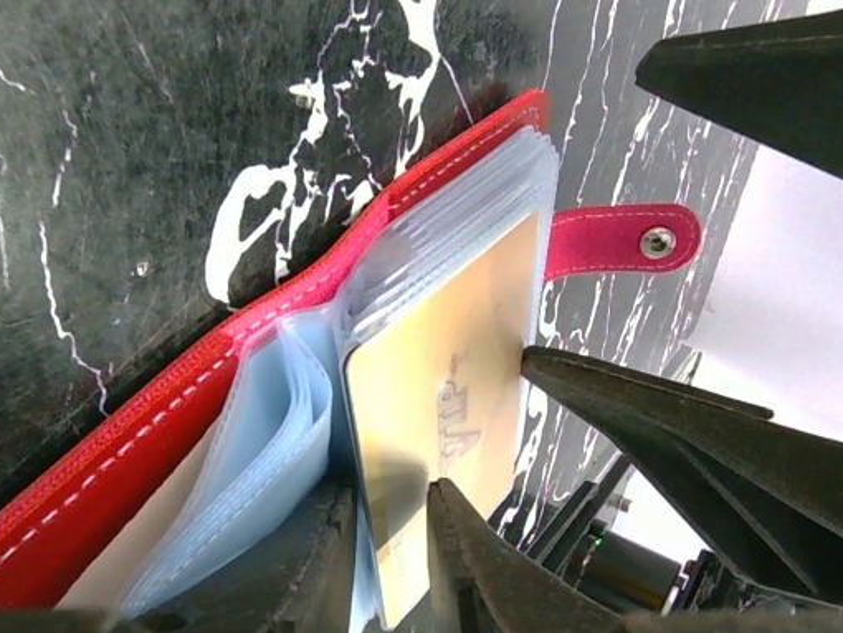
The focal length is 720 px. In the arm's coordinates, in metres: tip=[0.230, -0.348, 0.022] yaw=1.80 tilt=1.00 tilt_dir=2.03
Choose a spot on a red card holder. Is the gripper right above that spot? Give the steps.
Red card holder: at (15, 566)
Where the gripper would land: (387, 488)
Offset right in the image ≈ -0.068 m
Offset up in the image ≈ 0.040 m (measured parallel to the ground, though from here the point appears below the landing spot)
Image right, in the arm's axes = (cos(yaw), sin(yaw)) = (cos(1.80), sin(1.80)) = (-0.227, 0.974)
Image up, in the arm's axes = (-sin(yaw), cos(yaw)) = (-0.974, -0.227)
Move = offset right × image right + offset up × image up = -0.068 × (-0.227, 0.974) + 0.040 × (-0.974, -0.227) = (-0.024, -0.075) m
Goal = tip + move = (0.230, -0.348) + (-0.024, -0.075) = (0.206, -0.423) m
Length of the move = √((-0.024)² + (-0.075)²) = 0.079 m
Lined up (within 0.02 m)? 0.079 ≥ 0.02, so no
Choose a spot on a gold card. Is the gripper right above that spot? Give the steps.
Gold card: at (433, 371)
Where the gripper would land: (387, 488)
Offset right in the image ≈ 0.007 m
Offset up in the image ≈ 0.028 m
Image right, in the arm's axes = (cos(yaw), sin(yaw)) = (cos(1.80), sin(1.80)) = (-0.227, 0.974)
Image up, in the arm's axes = (-sin(yaw), cos(yaw)) = (-0.974, -0.227)
Move = offset right × image right + offset up × image up = 0.007 × (-0.227, 0.974) + 0.028 × (-0.974, -0.227) = (-0.029, 0.000) m
Goal = tip + move = (0.230, -0.348) + (-0.029, 0.000) = (0.201, -0.348) m
Length of the move = √((-0.029)² + 0.000²) = 0.029 m
Lined up (within 0.02 m)? 0.029 ≥ 0.02, so no
